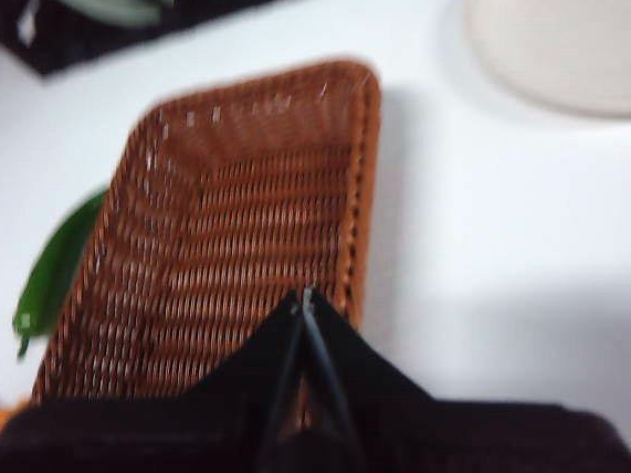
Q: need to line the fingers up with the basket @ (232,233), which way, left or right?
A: left
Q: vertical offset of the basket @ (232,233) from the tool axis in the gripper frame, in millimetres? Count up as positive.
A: -72
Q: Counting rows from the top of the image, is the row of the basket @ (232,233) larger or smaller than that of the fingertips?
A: Smaller.
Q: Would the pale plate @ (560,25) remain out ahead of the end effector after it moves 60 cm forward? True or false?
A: False.
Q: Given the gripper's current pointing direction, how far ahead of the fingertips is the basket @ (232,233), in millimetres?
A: 213
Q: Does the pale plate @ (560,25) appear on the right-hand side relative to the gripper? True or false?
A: True.
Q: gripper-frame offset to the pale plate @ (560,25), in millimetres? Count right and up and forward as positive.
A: 163, 64, 235
